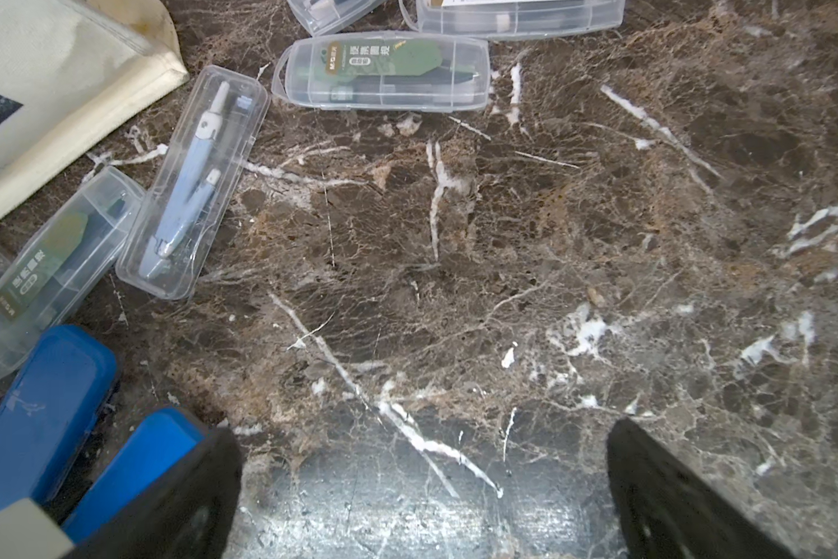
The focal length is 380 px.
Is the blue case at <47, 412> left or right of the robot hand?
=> left
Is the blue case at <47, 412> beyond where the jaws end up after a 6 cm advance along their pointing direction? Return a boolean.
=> true
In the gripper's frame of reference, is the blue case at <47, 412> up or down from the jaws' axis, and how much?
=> down: 9.6 cm
